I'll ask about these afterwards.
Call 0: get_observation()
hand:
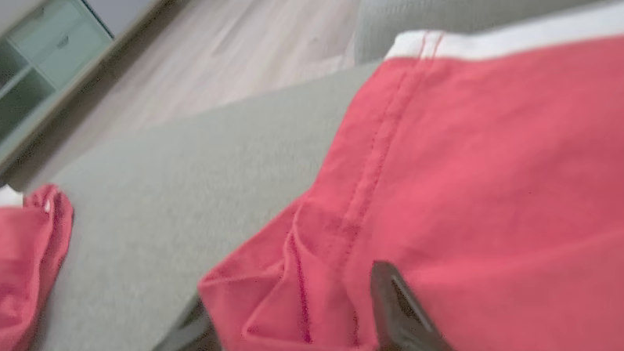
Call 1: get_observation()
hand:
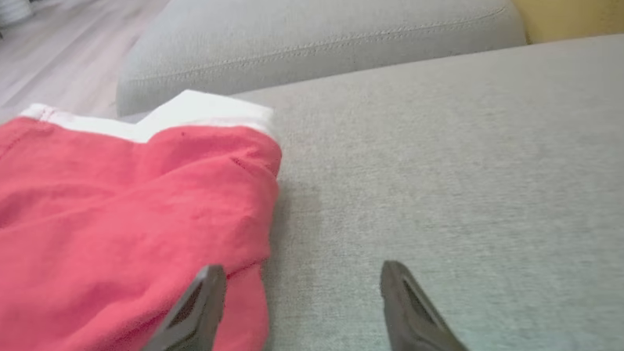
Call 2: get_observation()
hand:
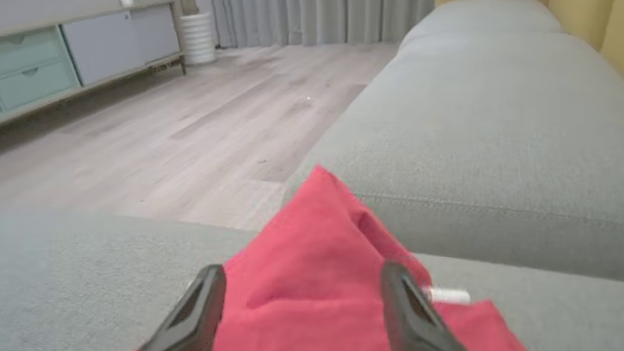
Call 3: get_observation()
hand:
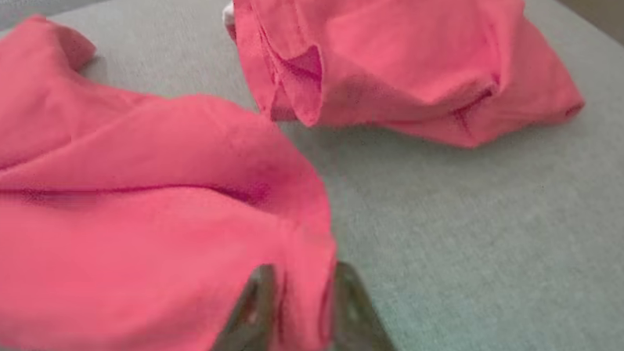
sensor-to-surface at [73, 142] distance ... 6.0 inches.
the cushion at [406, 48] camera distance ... 7.3 inches.
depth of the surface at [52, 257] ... 5.3 inches.
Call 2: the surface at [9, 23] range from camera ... 85.6 inches.
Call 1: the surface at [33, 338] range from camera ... 4.5 inches.
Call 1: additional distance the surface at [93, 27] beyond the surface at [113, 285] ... 84.4 inches.
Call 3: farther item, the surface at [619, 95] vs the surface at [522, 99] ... The surface at [619, 95].
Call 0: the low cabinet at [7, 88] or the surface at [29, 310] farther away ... The low cabinet at [7, 88].
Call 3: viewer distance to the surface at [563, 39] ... 10.4 inches.
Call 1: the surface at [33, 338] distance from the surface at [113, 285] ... 1.2 inches.
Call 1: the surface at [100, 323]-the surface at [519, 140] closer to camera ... The surface at [100, 323].
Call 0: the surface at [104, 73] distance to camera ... 99.6 inches.
